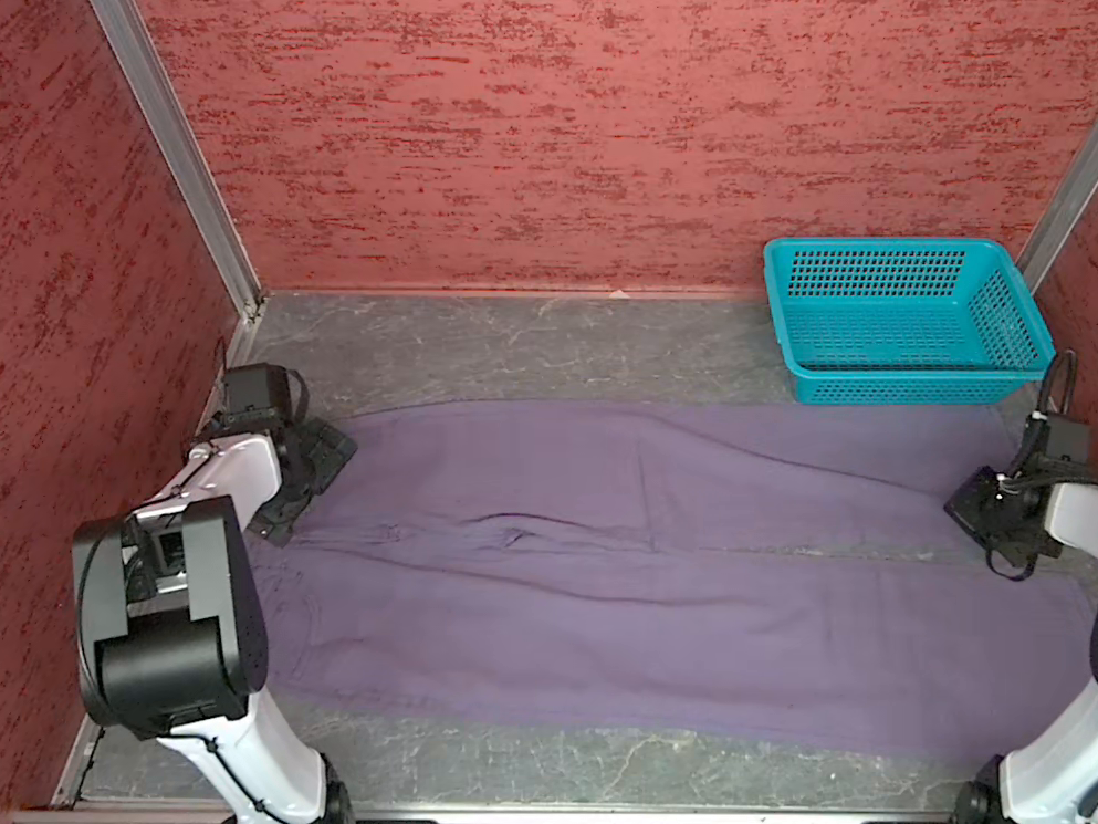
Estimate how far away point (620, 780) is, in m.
0.805
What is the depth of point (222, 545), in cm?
50.0
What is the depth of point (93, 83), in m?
0.897
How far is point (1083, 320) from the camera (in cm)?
111.3
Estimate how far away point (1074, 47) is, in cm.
96.6
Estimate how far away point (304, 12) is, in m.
0.923
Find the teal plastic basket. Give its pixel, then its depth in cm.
(880, 321), 120.8 cm
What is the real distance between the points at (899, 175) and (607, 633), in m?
0.722
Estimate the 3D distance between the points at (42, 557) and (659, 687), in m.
0.651
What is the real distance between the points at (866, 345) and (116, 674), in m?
1.003
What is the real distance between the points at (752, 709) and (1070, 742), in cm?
32.9
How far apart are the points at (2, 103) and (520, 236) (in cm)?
61.9
